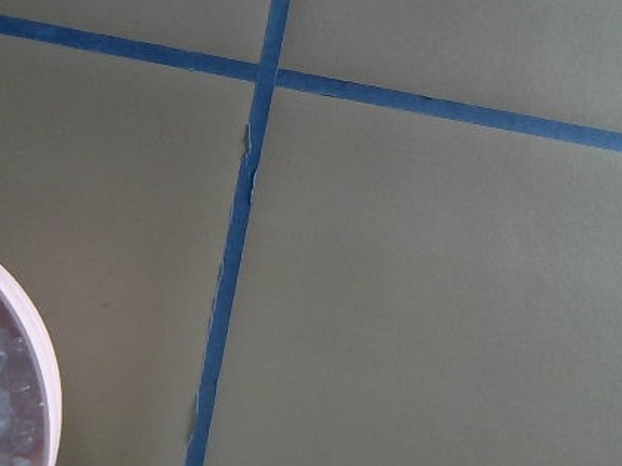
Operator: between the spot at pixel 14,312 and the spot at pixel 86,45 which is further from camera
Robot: the spot at pixel 86,45
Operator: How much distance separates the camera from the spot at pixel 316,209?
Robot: 14.9in
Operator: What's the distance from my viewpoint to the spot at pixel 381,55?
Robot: 14.8in
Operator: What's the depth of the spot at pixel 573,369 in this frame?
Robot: 15.3in
